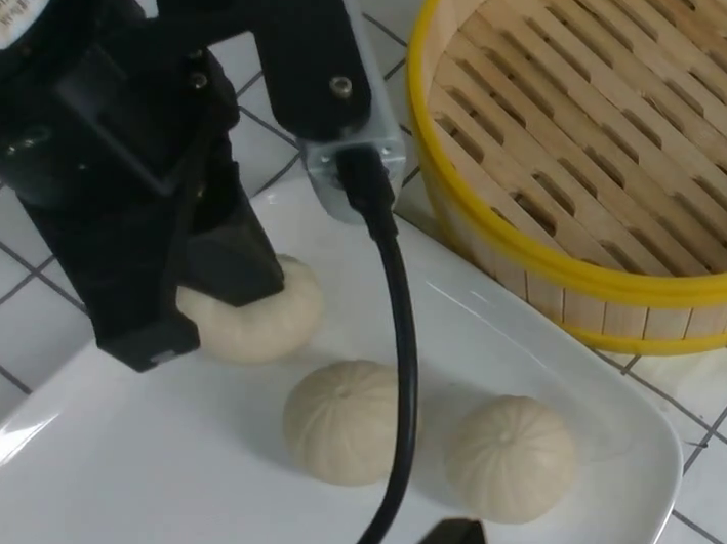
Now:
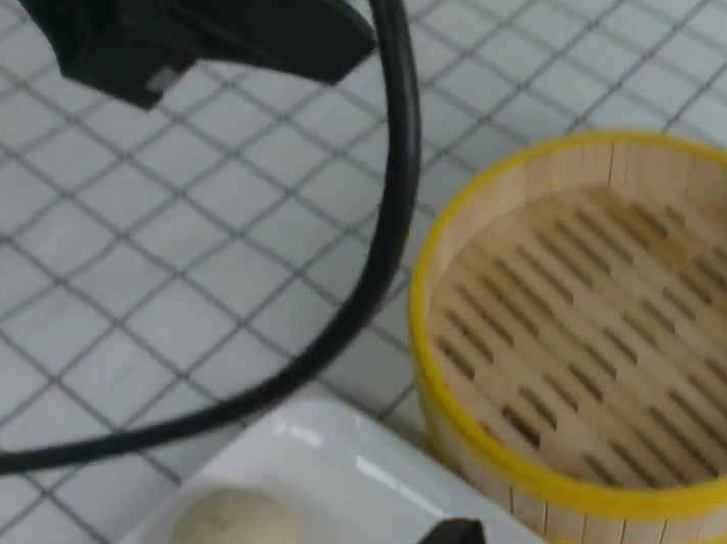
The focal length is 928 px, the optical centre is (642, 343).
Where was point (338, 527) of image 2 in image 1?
[348, 313]
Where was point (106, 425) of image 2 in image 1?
hidden
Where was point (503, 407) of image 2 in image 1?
[516, 191]
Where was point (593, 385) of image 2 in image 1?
[613, 170]
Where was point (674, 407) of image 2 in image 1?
[701, 194]
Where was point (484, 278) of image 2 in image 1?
[490, 52]
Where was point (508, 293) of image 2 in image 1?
[522, 69]
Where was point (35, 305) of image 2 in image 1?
hidden
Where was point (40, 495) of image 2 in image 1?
[39, 277]
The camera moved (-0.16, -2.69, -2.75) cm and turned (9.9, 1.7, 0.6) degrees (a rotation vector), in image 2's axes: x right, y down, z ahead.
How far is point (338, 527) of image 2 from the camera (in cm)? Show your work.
Match in image 1: (348, 313)
Lens distortion: small
Corrected for the turn = (348, 313) rotated by (-9.9, -1.7, -0.6) degrees = (315, 478)
Disparity in y = 478 - 527 = -49 px
Pixels from centre = 478 - 343 = 135 px
Depth = (focal length * move down - pixels from centre * move ahead) / disparity = (928 * (-2.69) - 135 * (-2.75)) / (-49) = (-2496.32 - (-371.25)) / (-49) = -2125.07 / (-49) = 43.4 cm
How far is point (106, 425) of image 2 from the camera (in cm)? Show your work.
Match in image 1: hidden, so can't triangulate
Depth: about 47.1 cm
